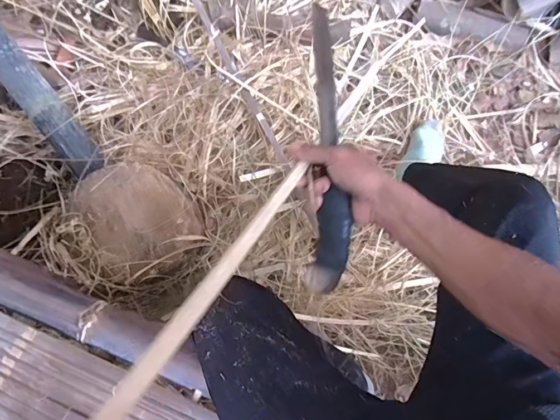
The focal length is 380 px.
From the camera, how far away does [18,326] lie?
1.878 ft

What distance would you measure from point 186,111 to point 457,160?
71.9 cm

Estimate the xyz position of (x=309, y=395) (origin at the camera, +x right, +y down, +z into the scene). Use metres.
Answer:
(0.038, 0.235, 0.473)

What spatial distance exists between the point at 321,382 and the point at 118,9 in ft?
3.779

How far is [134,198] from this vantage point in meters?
0.791

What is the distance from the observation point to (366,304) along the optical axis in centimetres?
89.7

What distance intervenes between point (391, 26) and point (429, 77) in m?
0.202

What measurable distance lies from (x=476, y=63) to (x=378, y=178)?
2.970 feet

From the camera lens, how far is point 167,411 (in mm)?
544

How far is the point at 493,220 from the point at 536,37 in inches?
32.00

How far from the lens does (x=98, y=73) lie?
1.063m

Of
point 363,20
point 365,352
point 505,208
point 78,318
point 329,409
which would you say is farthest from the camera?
point 363,20

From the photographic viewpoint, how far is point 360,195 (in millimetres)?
419

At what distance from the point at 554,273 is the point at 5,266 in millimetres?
742

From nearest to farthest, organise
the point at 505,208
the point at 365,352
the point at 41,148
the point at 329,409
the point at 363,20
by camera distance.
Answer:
the point at 329,409, the point at 505,208, the point at 365,352, the point at 41,148, the point at 363,20

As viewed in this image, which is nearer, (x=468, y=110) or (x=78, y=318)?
(x=78, y=318)

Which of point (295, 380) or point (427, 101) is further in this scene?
point (427, 101)

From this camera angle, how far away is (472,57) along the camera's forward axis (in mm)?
1086

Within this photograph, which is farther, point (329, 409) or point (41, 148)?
point (41, 148)

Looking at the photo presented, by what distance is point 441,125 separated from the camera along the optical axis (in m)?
1.014

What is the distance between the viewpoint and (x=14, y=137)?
967 millimetres

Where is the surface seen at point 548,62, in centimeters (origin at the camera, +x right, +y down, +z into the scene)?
(77.3, -42.3, 107.9)

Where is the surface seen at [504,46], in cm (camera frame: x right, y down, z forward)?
(63.4, -46.0, 106.8)
